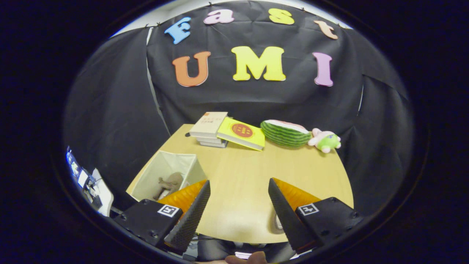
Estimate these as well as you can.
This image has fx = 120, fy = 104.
Next: the yellow book or the wooden table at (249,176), which is closer to the camera?
The wooden table

Give me the range from the camera to the watermelon toy. (in metres)
Around 0.60m

What's the distance to the pink-green plush from the camera position, in metres?
Around 0.55m

Estimate depth: the white storage box. (in metres)
Around 0.46m

